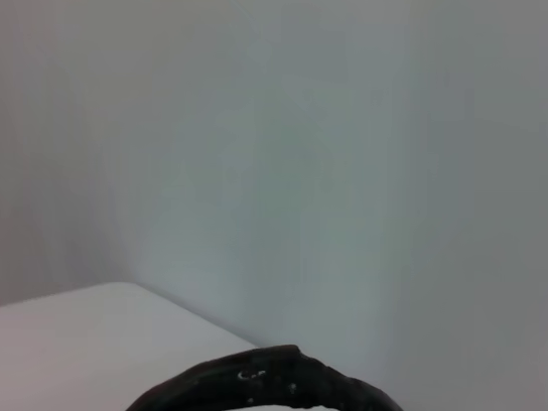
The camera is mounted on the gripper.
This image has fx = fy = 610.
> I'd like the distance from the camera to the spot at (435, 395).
Roughly 46.6 centimetres.
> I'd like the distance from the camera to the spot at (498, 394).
Roughly 42.7 centimetres.
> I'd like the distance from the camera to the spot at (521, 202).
Roughly 39.1 centimetres.
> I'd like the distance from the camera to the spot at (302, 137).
Roughly 52.3 centimetres.
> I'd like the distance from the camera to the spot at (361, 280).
Roughly 50.2 centimetres.
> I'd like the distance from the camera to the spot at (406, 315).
Roughly 47.5 centimetres.
